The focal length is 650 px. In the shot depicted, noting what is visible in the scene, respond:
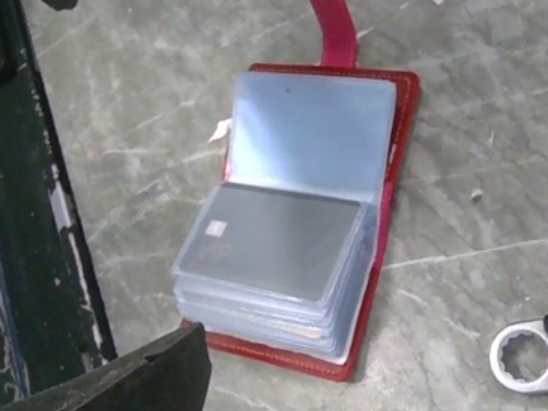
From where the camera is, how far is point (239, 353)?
0.340m

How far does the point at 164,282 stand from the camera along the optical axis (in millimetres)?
390

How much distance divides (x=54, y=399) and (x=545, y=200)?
23.6cm

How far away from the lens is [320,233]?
12.39 inches

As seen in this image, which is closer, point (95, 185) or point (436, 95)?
point (436, 95)

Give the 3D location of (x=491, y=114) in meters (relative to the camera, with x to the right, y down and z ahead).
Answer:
(0.105, -0.045, 0.307)

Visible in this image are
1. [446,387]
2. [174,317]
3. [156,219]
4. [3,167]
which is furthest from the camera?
[3,167]

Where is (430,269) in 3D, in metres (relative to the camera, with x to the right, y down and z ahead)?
(0.074, 0.030, 0.303)

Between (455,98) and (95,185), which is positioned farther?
(95,185)

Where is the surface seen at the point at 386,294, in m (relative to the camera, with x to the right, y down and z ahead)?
(0.055, 0.043, 0.312)

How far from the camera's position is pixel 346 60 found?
36.0 cm

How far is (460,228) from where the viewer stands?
0.984 ft

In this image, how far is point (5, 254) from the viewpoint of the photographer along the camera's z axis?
46.8 cm

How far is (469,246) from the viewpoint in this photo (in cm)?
29.5

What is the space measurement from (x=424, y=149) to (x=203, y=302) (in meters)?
0.134

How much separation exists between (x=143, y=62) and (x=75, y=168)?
0.080 metres

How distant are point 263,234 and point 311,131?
0.059m

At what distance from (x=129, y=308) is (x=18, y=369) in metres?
0.087

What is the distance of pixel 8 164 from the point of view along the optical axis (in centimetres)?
49.0

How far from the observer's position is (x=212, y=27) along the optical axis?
1.393 feet

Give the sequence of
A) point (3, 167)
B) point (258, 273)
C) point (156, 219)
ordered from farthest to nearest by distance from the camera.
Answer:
point (3, 167)
point (156, 219)
point (258, 273)

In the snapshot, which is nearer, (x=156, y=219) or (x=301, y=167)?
(x=301, y=167)

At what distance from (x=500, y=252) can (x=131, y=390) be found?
212mm
